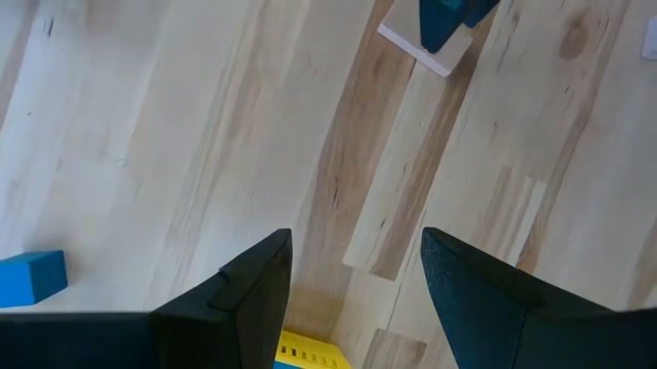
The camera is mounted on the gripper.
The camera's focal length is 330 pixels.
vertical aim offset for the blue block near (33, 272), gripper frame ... 7.4 cm down
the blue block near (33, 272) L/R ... Left
